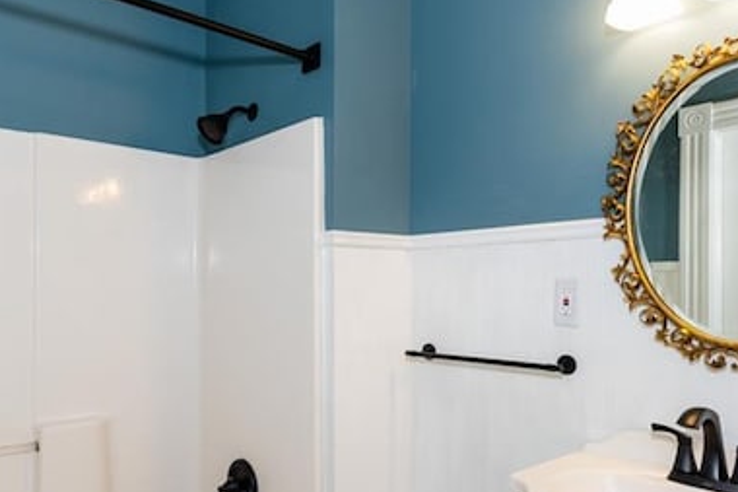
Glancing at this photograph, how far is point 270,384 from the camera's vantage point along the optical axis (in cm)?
180

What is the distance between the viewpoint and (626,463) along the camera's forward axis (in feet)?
4.47

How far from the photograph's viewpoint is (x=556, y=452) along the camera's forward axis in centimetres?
153

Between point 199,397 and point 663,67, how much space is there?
1680mm

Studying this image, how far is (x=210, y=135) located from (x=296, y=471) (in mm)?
1126

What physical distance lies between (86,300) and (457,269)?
1.16m

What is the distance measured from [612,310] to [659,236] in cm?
19

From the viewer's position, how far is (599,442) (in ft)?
4.76

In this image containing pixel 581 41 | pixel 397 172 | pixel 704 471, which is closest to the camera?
pixel 704 471

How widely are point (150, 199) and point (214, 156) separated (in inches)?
10.5

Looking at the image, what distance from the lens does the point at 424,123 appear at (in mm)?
1936

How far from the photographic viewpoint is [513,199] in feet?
5.55

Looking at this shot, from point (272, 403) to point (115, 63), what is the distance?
4.12 ft

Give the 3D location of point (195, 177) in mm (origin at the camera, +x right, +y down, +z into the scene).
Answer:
(-628, -241, 2177)

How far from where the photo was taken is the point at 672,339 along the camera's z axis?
1.37 metres

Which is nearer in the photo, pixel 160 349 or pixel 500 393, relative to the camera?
pixel 500 393

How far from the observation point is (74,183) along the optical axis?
1.87 metres

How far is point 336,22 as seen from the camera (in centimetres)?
176

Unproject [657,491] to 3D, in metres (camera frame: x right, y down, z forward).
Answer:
(0.57, 0.49, 1.23)

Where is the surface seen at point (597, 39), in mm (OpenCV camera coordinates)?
(533, -481, 1582)

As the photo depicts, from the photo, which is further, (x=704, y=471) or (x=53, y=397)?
(x=53, y=397)

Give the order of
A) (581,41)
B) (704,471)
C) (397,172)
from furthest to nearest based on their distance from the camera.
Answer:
(397,172) → (581,41) → (704,471)
